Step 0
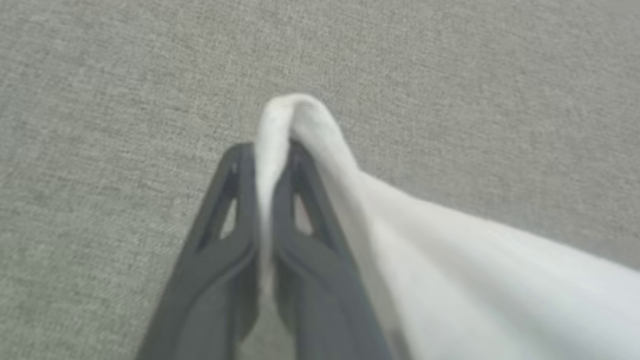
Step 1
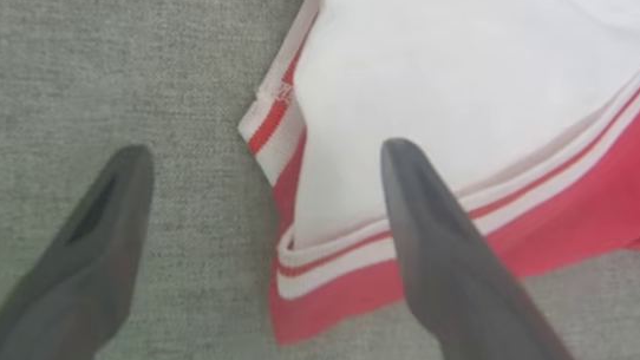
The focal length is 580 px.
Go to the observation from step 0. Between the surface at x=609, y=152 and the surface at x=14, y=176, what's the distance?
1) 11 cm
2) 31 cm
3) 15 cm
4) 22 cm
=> 4)
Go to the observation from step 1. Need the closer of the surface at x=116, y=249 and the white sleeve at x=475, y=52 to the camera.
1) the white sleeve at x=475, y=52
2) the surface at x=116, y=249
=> 2)
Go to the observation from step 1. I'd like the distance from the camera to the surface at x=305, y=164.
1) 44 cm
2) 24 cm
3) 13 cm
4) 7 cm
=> 3)
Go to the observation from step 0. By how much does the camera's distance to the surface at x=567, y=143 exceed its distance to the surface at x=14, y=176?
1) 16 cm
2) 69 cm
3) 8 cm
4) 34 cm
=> 3)
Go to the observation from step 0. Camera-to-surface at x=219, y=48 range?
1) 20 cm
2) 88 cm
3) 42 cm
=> 1)
